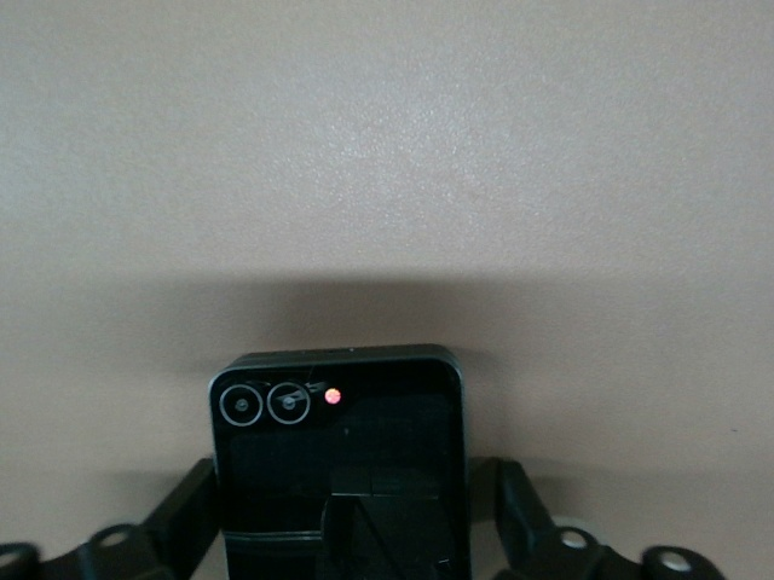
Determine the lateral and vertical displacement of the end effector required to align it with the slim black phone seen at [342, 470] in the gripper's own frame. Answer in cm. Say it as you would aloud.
Left: zero centimetres; up: two centimetres
